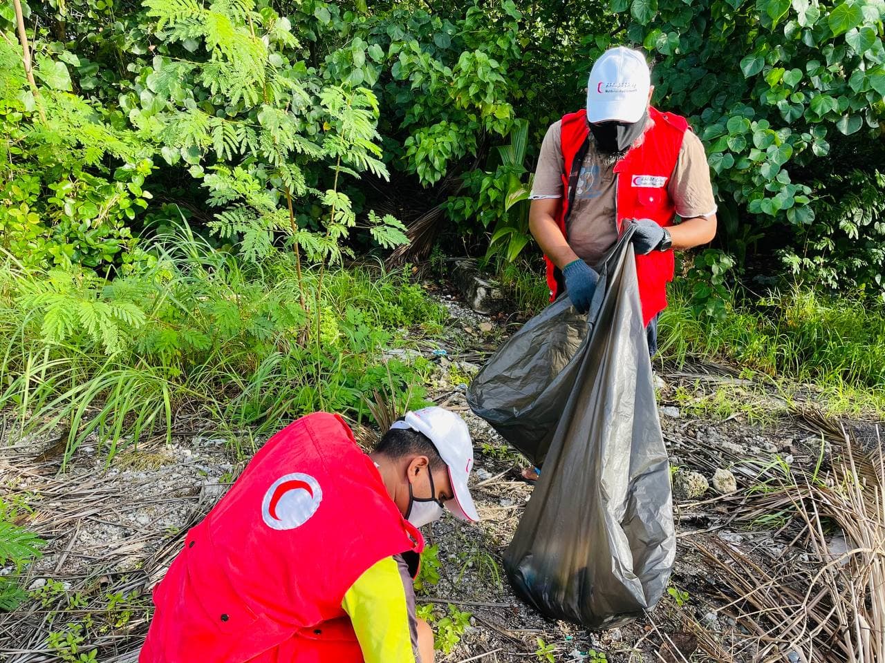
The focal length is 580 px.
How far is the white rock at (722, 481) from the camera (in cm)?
257.8
